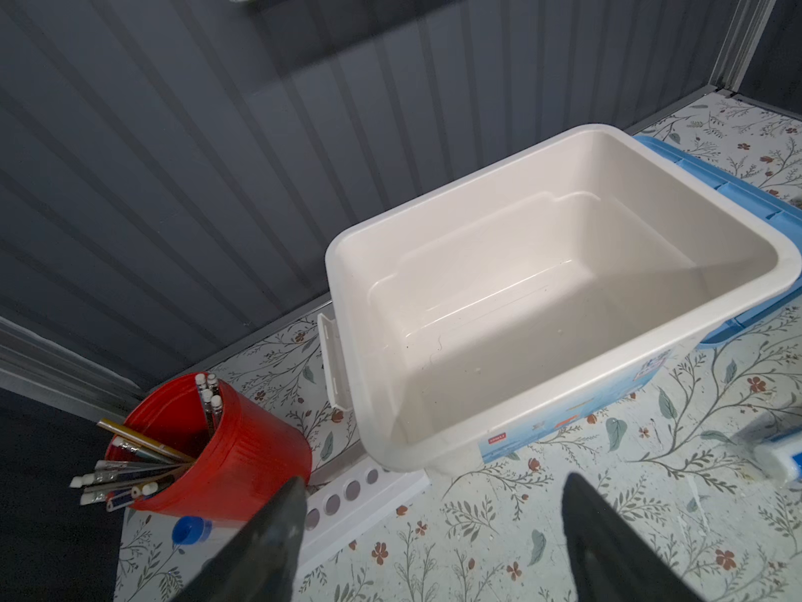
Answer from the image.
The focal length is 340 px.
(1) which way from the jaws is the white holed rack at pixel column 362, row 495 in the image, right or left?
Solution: Left.
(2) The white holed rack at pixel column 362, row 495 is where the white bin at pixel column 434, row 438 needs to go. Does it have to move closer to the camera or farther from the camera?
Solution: Farther.
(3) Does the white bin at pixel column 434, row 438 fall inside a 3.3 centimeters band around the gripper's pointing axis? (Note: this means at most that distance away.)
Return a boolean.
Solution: False
